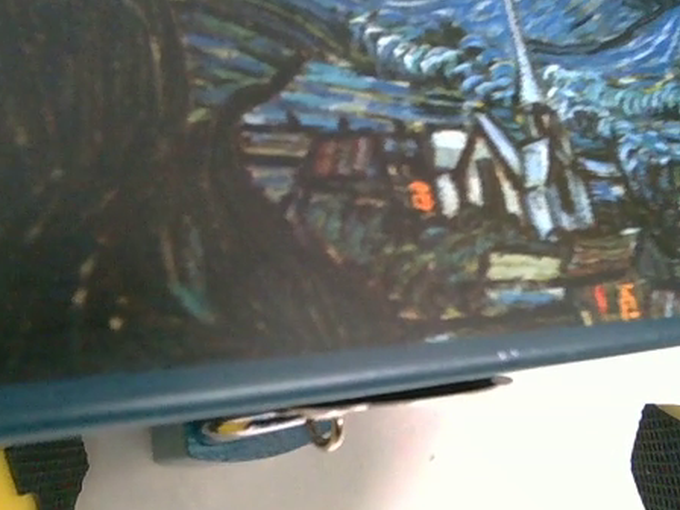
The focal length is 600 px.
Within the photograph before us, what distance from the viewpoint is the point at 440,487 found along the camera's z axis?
0.126 metres

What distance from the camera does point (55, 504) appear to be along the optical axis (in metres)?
0.091

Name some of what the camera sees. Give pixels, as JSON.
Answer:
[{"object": "padlock", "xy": [237, 437]}, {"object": "Starry Night tin", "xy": [358, 110]}]

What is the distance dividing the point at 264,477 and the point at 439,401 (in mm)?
41

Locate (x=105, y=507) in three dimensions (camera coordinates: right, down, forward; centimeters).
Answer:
(-3.8, 4.1, 10.0)

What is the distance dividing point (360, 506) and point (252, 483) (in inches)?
0.87

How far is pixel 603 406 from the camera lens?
0.496ft

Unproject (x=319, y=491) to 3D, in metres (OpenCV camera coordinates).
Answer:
(-0.004, 0.044, 0.115)

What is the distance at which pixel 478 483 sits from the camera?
0.130m

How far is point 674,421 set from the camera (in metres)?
0.084

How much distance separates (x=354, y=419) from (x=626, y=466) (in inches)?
2.99

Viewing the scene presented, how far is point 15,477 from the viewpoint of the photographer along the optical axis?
81 mm

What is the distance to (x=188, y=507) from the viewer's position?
0.105 m

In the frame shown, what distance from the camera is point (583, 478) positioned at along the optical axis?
0.143 meters
